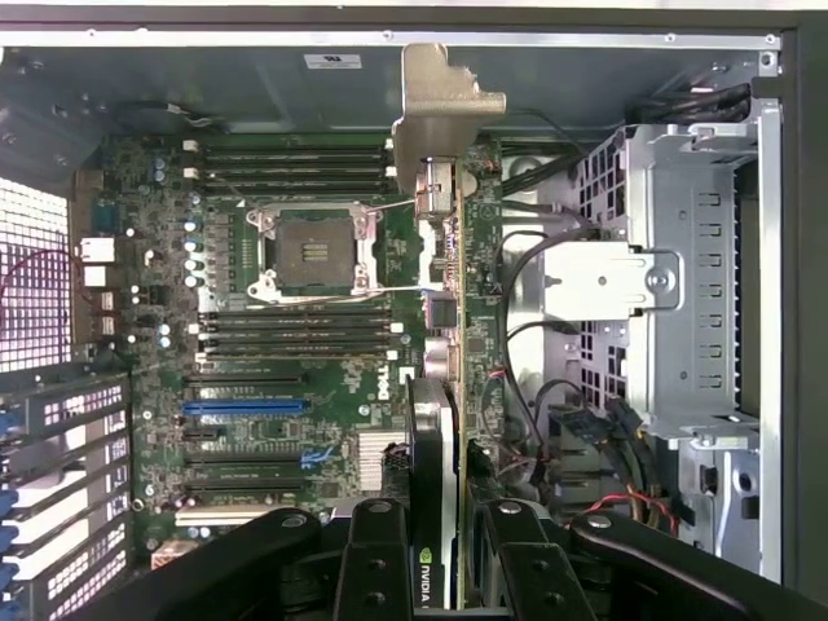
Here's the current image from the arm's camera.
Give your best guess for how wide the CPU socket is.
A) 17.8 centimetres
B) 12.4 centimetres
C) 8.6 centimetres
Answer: C
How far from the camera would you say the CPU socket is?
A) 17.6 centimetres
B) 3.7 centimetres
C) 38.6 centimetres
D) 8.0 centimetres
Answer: C
